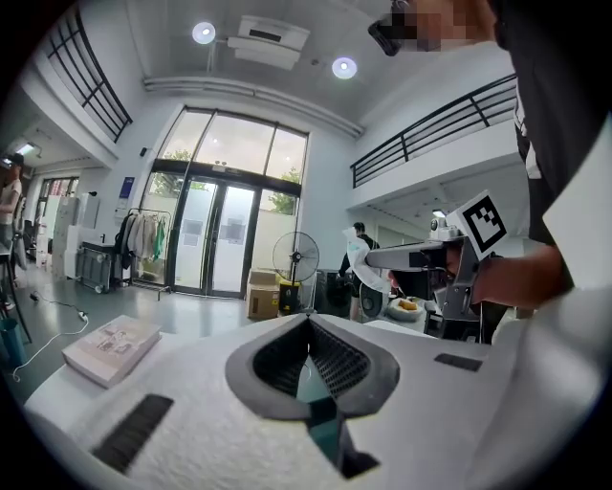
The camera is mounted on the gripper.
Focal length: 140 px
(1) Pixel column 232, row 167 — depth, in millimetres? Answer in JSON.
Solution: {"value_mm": 2808}
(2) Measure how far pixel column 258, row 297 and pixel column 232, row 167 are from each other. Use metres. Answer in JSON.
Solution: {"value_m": 2.765}
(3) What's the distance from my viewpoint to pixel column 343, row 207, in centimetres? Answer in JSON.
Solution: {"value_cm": 367.9}
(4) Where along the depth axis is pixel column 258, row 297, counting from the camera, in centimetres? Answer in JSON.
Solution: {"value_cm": 219.0}
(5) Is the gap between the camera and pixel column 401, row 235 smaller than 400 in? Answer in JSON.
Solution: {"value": true}
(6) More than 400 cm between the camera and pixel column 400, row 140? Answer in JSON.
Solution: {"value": false}
